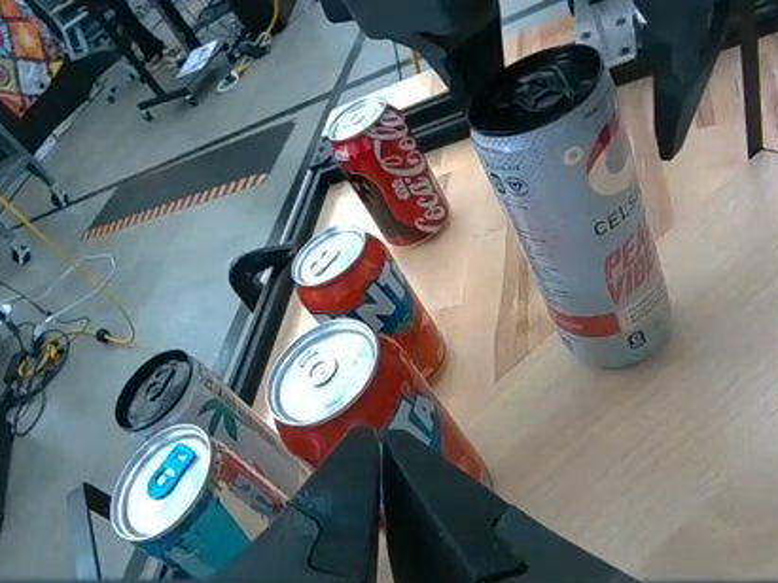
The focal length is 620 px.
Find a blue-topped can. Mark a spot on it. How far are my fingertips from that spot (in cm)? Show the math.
Where the fingertips would meet: at (380, 453), depth ~ 11.0 cm
Blue-topped can: at (197, 502), depth ~ 23.2 cm
Ahead = object depth - fingertip depth = 23.2 - 11.0 = 12.2 cm
Right of the fingertips ~ -5.8 cm
Down from the fingertips ~ 4.0 cm
Distance = sqrt(ahead**2 + right**2 + down**2) = sqrt(12.2**2 + (-5.8)**2 + 4.0**2) = 14.1 cm
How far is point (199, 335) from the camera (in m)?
2.287
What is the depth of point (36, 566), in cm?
194.5
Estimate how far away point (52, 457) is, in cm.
230.0
